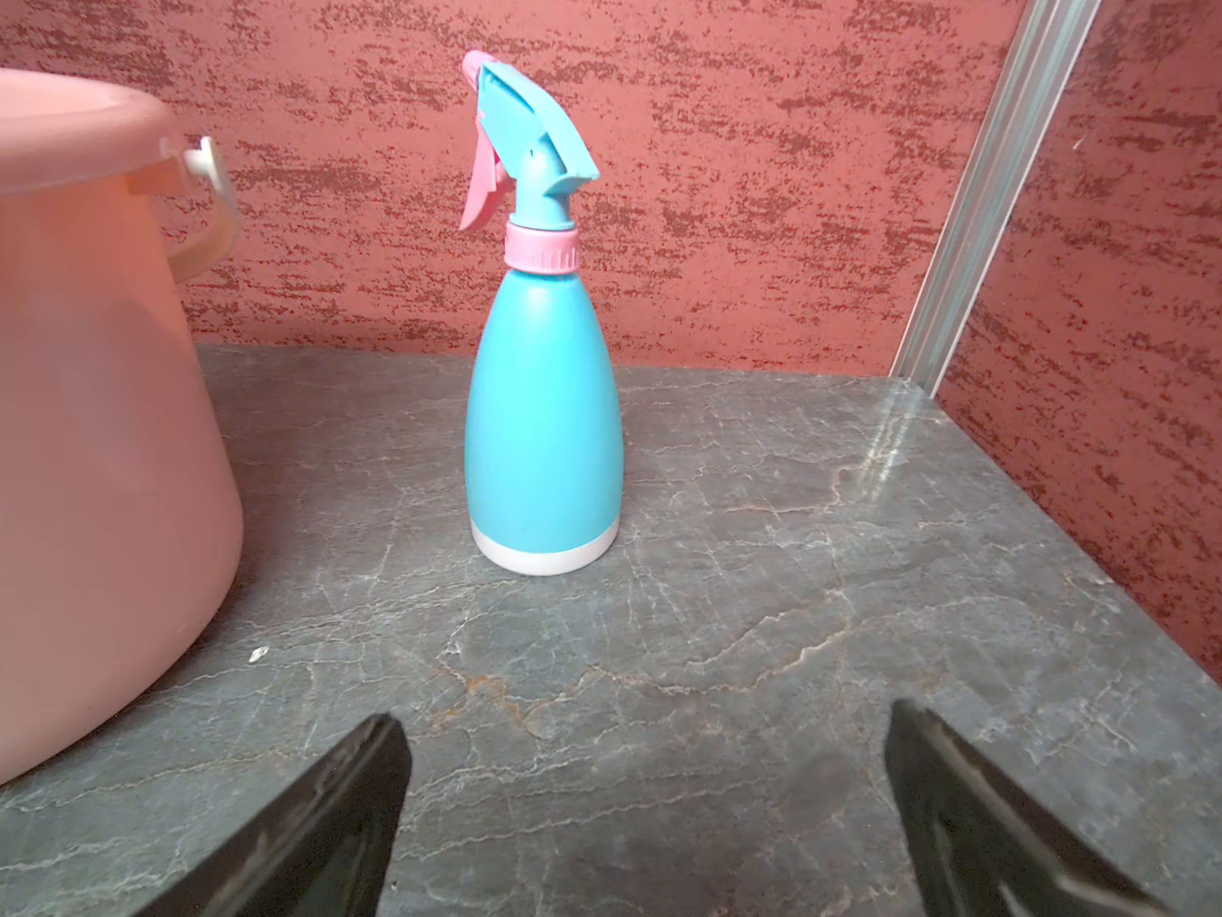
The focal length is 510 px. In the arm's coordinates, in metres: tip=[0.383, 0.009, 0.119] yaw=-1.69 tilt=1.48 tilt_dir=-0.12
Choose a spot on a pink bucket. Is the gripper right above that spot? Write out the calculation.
Pink bucket: at (37, 396)
Going straight down, the gripper lands: below the image
Error right in the image ≈ -0.162 m
Error up in the image ≈ 0.064 m
Image right, in the arm's axes = (cos(yaw), sin(yaw)) = (cos(-1.69), sin(-1.69)) = (-0.119, -0.993)
Image up, in the arm's axes = (-sin(yaw), cos(yaw)) = (0.993, -0.119)
Move = error right × image right + error up × image up = -0.162 × (-0.119, -0.993) + 0.064 × (0.993, -0.119) = (0.083, 0.153) m
Goal = tip + move = (0.383, 0.009) + (0.083, 0.153) = (0.466, 0.162) m
Length of the move = √(0.083² + 0.153²) = 0.174 m
Lined up (within 0.02 m)? 0.174 ≥ 0.02, so no
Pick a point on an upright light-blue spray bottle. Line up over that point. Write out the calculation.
Upright light-blue spray bottle: at (544, 413)
Going straight down, the gripper lands: below the image
Error right in the image ≈ -0.043 m
Error up in the image ≈ 0.143 m
Image right, in the arm's axes = (cos(yaw), sin(yaw)) = (cos(-1.69), sin(-1.69)) = (-0.119, -0.993)
Image up, in the arm's axes = (-sin(yaw), cos(yaw)) = (0.993, -0.119)
Move = error right × image right + error up × image up = -0.043 × (-0.119, -0.993) + 0.143 × (0.993, -0.119) = (0.147, 0.026) m
Goal = tip + move = (0.383, 0.009) + (0.147, 0.026) = (0.530, 0.035) m
Length of the move = √(0.147² + 0.026²) = 0.149 m
Lined up already (within 0.02 m)? 0.149 ≥ 0.02, so no
